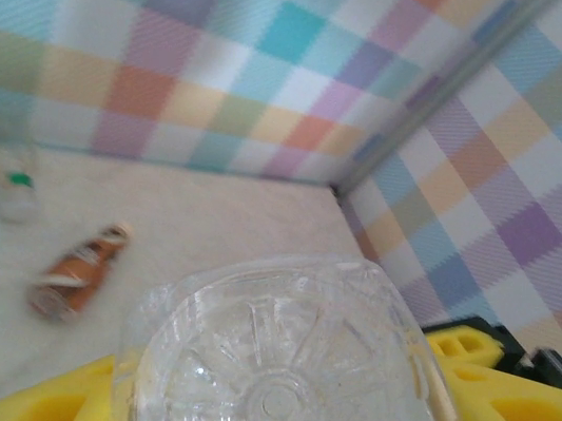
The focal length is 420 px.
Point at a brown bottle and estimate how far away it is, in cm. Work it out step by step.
Position in the image: (65, 287)
Endpoints: (67, 252), (98, 286)
Apparent size = sqrt((98 - 67)^2 + (286 - 252)^2) = 46 px
True size: about 5.3 cm
Depth = focal length * true size / apparent size = 420 * 5.3 / 46 = 48.4 cm
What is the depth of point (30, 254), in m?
0.517
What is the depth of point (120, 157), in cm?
71.9
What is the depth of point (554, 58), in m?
0.717
